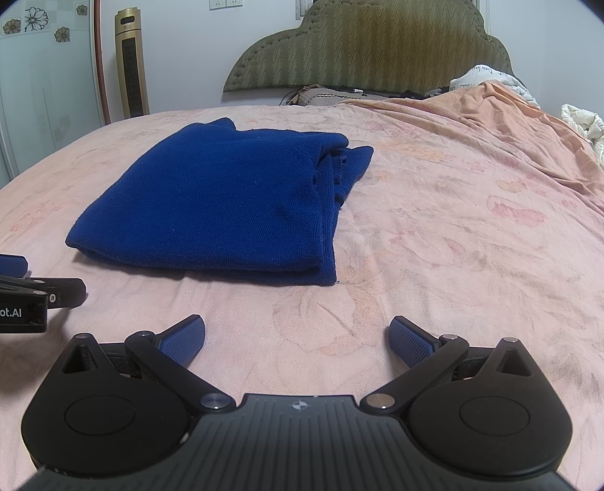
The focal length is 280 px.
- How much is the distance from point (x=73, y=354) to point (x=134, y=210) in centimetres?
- About 15.0 cm, straight-line.
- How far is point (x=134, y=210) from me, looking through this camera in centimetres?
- That's 18.7 cm.
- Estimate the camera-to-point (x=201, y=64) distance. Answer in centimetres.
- I'd estimate 115.7 cm.
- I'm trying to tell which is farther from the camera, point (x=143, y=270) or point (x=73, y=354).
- I think point (x=143, y=270).
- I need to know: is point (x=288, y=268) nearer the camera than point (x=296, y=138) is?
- Yep
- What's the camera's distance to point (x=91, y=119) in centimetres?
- Close to 109.4 cm.
